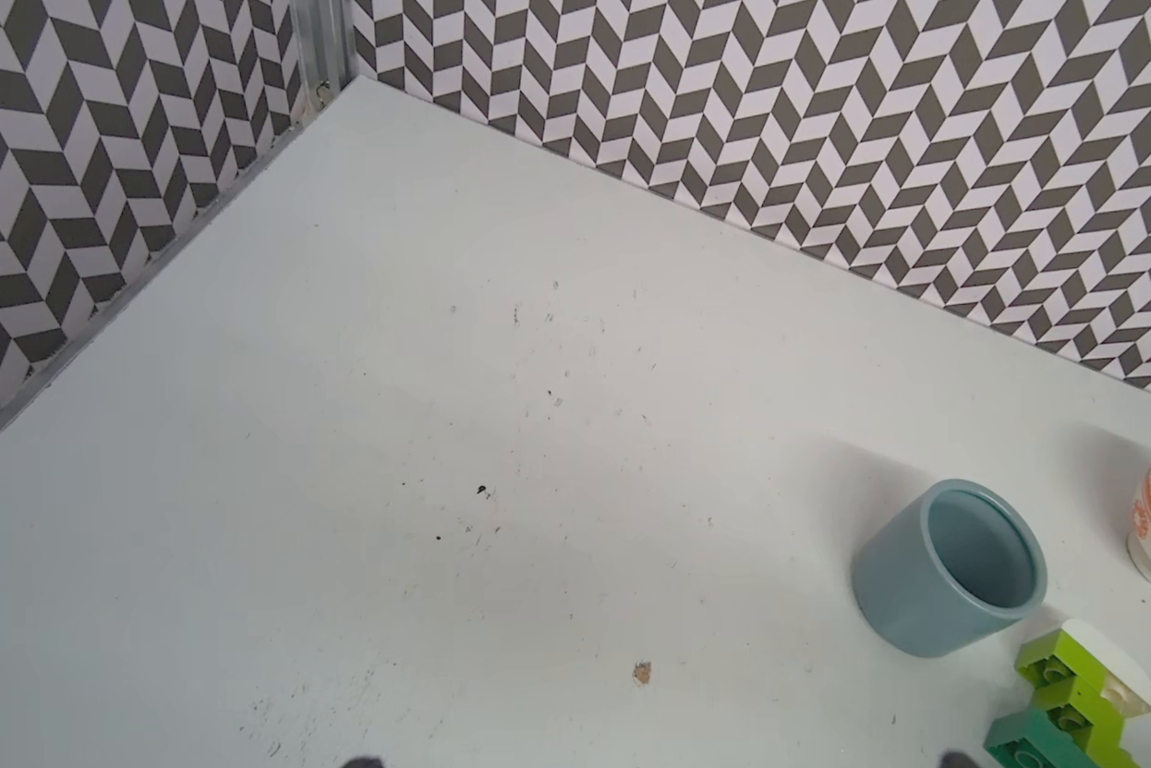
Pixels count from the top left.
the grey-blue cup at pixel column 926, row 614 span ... 100 mm
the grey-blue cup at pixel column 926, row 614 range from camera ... 331 mm
